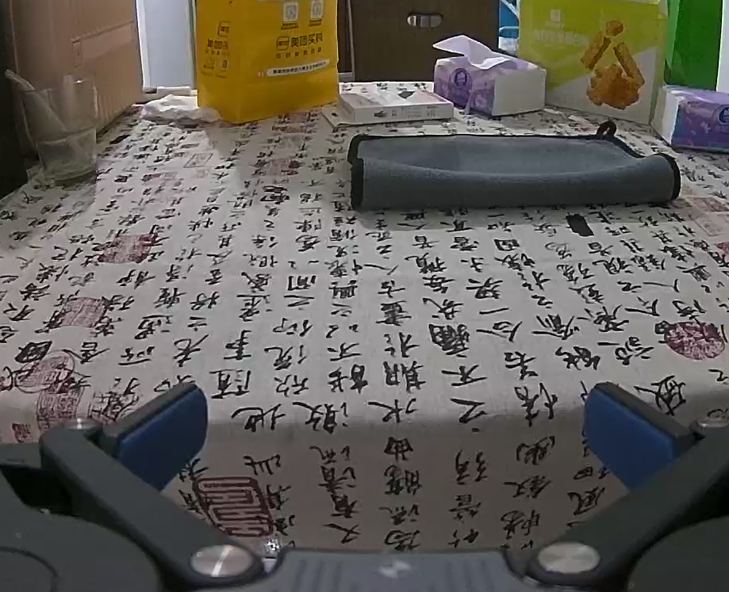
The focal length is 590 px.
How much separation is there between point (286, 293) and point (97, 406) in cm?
14.0

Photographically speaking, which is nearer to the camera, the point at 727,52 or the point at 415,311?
the point at 415,311

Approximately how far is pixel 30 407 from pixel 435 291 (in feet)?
0.813

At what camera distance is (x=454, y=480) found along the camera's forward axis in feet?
0.931

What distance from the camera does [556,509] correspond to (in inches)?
11.75

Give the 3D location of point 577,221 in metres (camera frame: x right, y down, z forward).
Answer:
(0.171, -0.058, 0.451)

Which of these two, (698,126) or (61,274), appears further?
(698,126)

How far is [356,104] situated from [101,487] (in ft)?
2.265

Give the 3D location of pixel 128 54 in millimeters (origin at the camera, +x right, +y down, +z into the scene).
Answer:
(-352, -347, 772)

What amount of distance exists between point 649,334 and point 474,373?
110mm

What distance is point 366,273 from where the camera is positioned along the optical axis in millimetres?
391

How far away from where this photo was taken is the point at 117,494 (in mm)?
74

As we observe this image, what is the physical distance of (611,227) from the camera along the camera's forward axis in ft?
1.449

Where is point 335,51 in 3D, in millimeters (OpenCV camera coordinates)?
(-44, -342, 781)

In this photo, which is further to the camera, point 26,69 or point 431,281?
point 26,69

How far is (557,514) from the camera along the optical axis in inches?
11.83

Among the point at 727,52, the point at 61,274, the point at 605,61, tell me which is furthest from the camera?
the point at 727,52

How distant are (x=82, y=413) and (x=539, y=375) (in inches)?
9.17

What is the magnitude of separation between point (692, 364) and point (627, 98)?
55.7 centimetres

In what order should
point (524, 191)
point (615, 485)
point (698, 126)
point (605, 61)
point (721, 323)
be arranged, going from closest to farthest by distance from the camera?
point (615, 485), point (721, 323), point (524, 191), point (698, 126), point (605, 61)

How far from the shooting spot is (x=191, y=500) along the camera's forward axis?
0.944 feet

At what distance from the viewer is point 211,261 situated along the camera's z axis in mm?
408

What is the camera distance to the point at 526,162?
0.533m
